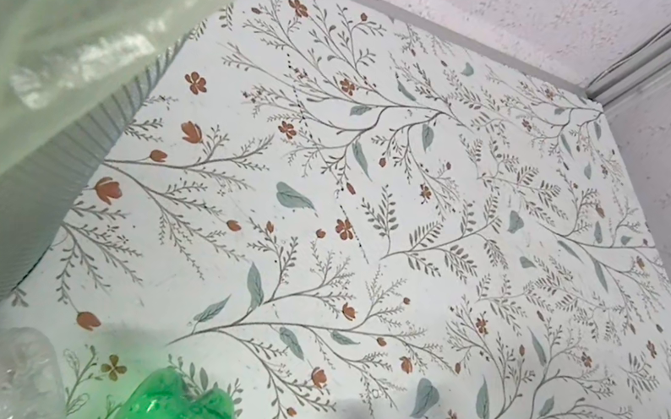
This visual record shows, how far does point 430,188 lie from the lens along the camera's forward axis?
48.3 centimetres

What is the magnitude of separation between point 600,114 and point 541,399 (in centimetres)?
42.0

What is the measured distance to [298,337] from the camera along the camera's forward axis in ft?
1.13

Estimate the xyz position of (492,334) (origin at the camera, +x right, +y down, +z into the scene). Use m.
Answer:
(0.121, 0.094, 0.449)

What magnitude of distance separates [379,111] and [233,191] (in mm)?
172

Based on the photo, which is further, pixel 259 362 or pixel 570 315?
pixel 570 315

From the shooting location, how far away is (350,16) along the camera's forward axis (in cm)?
52.1

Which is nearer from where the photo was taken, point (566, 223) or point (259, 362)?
point (259, 362)

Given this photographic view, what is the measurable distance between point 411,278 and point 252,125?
15.5 cm

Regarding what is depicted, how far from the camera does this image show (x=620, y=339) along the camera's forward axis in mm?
555

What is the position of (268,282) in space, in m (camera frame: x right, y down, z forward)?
(-0.044, 0.044, 0.349)

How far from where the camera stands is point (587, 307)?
545 millimetres

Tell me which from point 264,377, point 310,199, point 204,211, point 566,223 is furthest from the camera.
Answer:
point 566,223

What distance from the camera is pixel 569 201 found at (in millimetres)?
607

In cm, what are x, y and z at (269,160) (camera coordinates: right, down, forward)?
(-4.8, -3.0, 39.3)

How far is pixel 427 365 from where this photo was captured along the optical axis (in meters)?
0.40

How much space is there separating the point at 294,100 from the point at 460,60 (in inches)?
9.38

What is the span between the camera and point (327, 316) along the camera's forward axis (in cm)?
36.5

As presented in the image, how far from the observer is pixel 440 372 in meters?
0.40

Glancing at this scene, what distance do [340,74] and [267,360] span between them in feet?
0.80

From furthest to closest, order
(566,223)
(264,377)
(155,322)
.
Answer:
(566,223), (264,377), (155,322)

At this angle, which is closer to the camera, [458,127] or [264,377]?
[264,377]

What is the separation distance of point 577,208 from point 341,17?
0.31 metres
